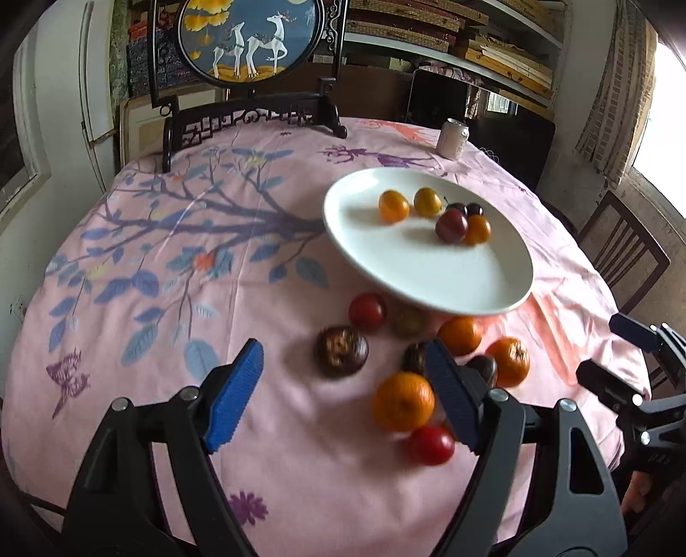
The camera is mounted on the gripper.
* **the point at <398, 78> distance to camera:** 0.97 m
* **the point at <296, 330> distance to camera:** 0.20 m
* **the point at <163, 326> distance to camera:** 0.18 m
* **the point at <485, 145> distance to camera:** 1.15 m
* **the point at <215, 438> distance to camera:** 0.06 m
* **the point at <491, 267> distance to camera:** 0.28 m
